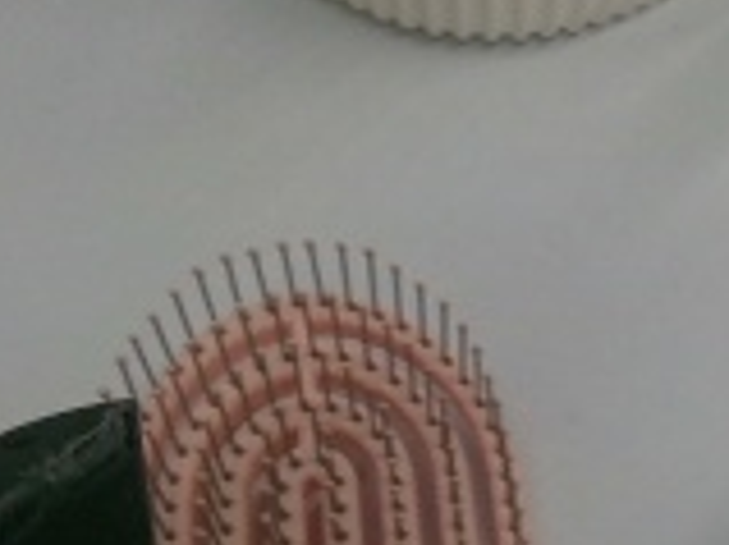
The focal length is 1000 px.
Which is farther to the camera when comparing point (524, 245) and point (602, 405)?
point (524, 245)

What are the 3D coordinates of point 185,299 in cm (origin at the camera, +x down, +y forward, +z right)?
(0.6, 21.8, -3.6)

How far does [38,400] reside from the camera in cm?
20.6

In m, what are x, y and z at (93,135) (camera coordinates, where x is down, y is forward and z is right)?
(-0.031, 0.251, -0.061)

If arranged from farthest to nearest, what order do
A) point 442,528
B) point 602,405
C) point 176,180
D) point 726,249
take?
point 176,180
point 726,249
point 602,405
point 442,528

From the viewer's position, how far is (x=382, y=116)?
247 millimetres

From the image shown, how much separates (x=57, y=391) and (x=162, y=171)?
0.194ft

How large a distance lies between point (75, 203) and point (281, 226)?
4.6cm

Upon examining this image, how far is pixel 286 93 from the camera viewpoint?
0.254 m

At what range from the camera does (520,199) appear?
22.7cm

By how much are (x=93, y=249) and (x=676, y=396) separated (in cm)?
12.8

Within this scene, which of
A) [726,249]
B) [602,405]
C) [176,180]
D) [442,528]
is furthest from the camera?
[176,180]

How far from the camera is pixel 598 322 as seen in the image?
20.4 centimetres

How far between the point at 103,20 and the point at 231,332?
12.1 cm

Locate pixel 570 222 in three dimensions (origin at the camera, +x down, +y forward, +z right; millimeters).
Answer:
(-11, 221, 46)

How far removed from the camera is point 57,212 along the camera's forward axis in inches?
9.30

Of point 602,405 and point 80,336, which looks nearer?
point 602,405

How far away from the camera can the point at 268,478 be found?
17.7 centimetres

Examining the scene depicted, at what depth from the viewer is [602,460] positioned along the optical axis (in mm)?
184

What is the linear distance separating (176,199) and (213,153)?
15 mm

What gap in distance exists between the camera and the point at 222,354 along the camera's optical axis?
0.189 m

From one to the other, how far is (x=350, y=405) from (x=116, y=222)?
0.081m

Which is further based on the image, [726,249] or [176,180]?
[176,180]
